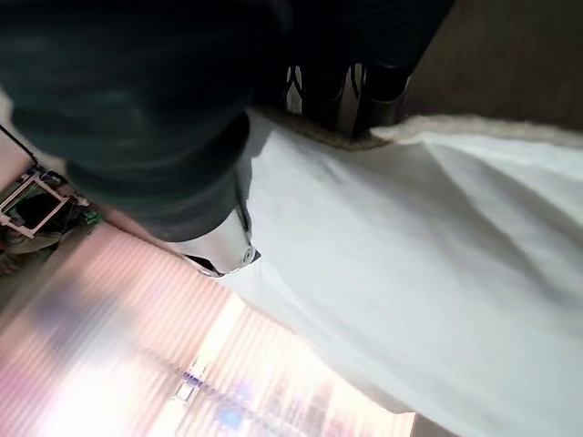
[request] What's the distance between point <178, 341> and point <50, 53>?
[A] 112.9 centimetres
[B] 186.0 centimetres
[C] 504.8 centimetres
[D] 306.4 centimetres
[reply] B
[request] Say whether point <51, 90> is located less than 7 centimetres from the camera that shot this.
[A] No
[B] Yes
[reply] A
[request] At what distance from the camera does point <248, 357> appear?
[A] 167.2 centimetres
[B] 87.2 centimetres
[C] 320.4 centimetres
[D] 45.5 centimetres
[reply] A
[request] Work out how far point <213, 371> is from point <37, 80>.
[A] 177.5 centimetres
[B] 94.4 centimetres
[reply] A
